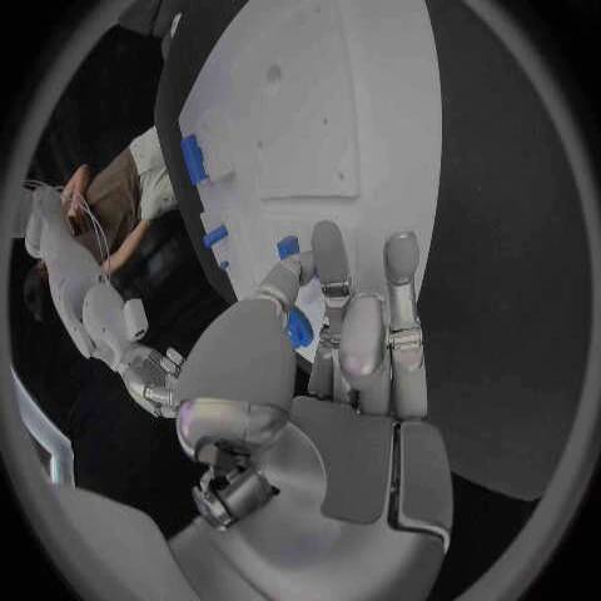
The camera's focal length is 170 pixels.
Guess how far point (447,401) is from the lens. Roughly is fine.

Its depth is about 13 cm.

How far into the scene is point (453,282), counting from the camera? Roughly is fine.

Point (453,282) sits about 9 cm away.

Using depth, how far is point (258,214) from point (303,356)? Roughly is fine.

The distance is about 20 cm.

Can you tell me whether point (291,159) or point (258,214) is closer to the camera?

That's point (291,159).

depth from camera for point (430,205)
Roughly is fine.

Around 8 cm.

